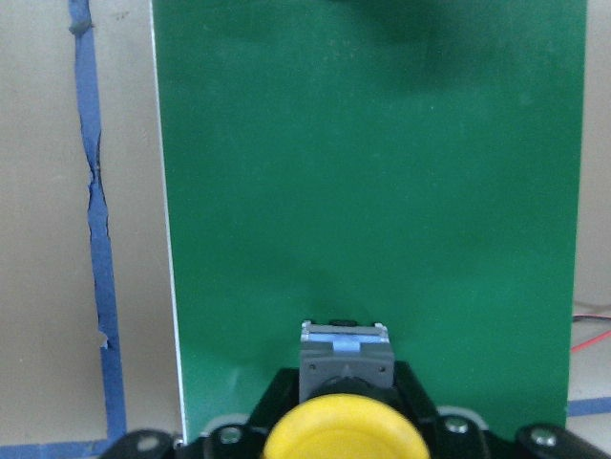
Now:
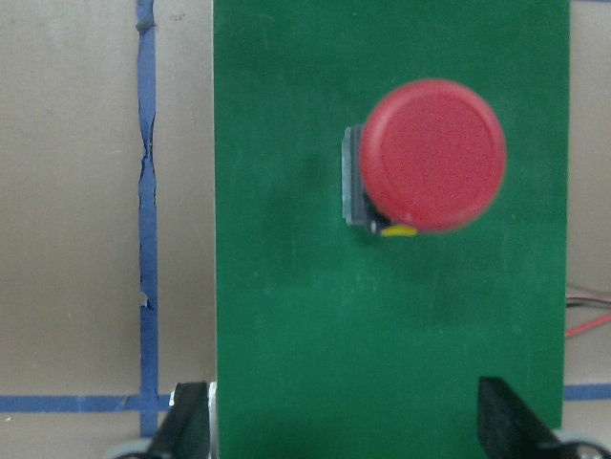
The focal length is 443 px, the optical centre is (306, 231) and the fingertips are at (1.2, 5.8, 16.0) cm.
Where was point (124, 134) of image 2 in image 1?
[66, 156]
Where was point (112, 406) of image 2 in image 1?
[78, 452]
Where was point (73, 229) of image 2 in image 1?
[17, 267]
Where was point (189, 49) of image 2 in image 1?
[135, 53]
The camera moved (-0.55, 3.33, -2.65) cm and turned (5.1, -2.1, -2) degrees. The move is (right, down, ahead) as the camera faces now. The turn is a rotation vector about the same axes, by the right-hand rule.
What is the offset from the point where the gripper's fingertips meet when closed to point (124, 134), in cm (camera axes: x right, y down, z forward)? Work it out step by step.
Match in image 1: (66, 156)
Lens distortion: small
Without the rotation = (66, 156) rotated by (-5.1, 2.1, 2) degrees = (91, 189)
Shift in y = 189 − 134 = 55 px
Pixels from centre = 189 − 231 = -42 px
Depth = (focal length × move down − pixels from centre × move ahead) ÷ shift = (443 × 3.33 − (-42) × (-2.65)) ÷ 55 = (1475.19 − 111.3) ÷ 55 = 1363.89 ÷ 55 = 24.8 cm
Right of the camera = (x − centre x) × depth ÷ focal length = (124 − 306) × 24.8 ÷ 443 = -10.2 cm
Down from the camera = (y − centre y) × depth ÷ focal length = (134 − 231) × 24.8 ÷ 443 = -5.4 cm
From the fingertips = (right, down, depth) − fingertips = (-10.2, -5.4, 24.8) − (1.2, 5.8, 16.0) = (-11.4, -11.2, 8.8) cm
Between the fingers? no
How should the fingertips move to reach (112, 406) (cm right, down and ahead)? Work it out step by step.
Match in image 1: (78, 452)
Lens distortion: small
Without the rotation = (78, 452) rotated by (-5.1, 2.1, 2) degrees = (79, 491)
Shift in y = 491 − 406 = 85 px
Pixels from centre = 491 − 231 = 260 px
Depth = (focal length × move down − pixels from centre × move ahead) ÷ shift = (443 × 3.33 − 260 × (-2.65)) ÷ 85 = (1475.19 − (-689)) ÷ 85 = 2164.19 ÷ 85 = 25.5 cm
Right of the camera = (x − centre x) × depth ÷ focal length = (112 − 306) × 25.5 ÷ 443 = -11.2 cm
Down from the camera = (y − centre y) × depth ÷ focal length = (406 − 231) × 25.5 ÷ 443 = 10.1 cm
From the fingertips = (right, down, depth) − fingertips = (-11.2, 10.1, 25.5) − (1.2, 5.8, 16.0) = (-12.4, 4.3, 9.5) cm
Between the fingers? no
